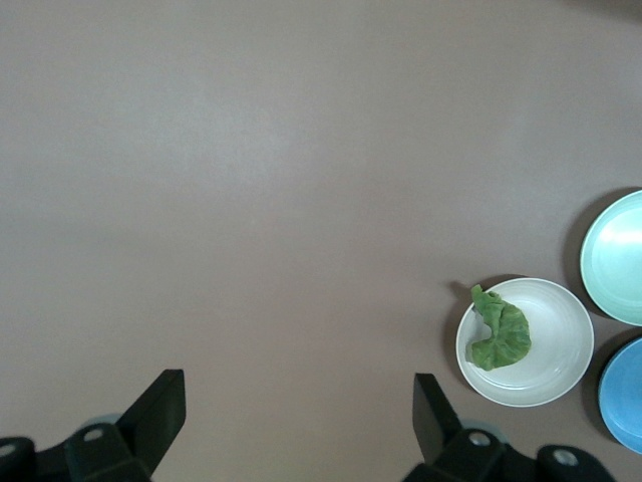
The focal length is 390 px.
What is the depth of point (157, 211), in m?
0.60
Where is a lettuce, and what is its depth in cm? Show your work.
Position in the image: (499, 331)
Opposite edges: (500, 367), (501, 298)
Apparent size = √((501 − 500)² + (367 − 298)²) = 69 px
Physical size ≈ 10.7 cm
Depth = focal length × physical size ÷ apparent size = 390 × 10.7 ÷ 69 = 60.5 cm
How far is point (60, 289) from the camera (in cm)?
61.9
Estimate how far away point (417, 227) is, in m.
0.58
